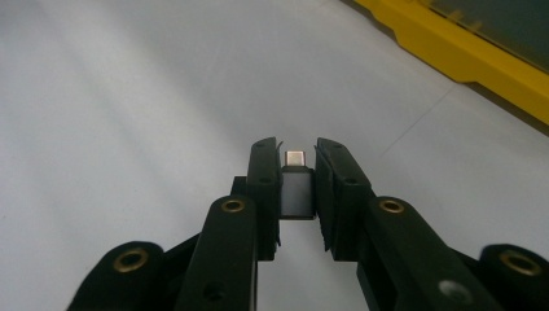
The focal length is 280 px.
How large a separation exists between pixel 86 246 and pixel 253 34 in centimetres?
17.6

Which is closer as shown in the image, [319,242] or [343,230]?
[343,230]

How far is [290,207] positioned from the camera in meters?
0.09

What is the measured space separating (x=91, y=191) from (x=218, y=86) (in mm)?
100

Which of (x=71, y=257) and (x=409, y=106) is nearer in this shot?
(x=71, y=257)

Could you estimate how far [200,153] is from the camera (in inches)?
6.61

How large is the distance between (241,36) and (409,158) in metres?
0.15

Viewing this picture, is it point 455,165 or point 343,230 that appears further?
point 455,165

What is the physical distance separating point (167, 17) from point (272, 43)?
0.294 ft

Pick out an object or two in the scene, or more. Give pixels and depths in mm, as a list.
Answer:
- small grey adapter (295, 188): 88 mm

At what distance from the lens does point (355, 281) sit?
135mm

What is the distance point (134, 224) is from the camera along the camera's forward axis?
5.86 inches

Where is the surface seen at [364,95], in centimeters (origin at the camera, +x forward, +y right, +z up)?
(18.7, 6.0, 4.0)

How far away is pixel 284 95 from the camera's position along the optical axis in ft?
0.61

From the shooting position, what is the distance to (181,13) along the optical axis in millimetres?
226

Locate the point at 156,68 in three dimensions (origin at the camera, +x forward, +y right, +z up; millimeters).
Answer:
(200, -84, 62)

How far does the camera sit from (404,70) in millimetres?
196

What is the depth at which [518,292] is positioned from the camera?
0.158 ft
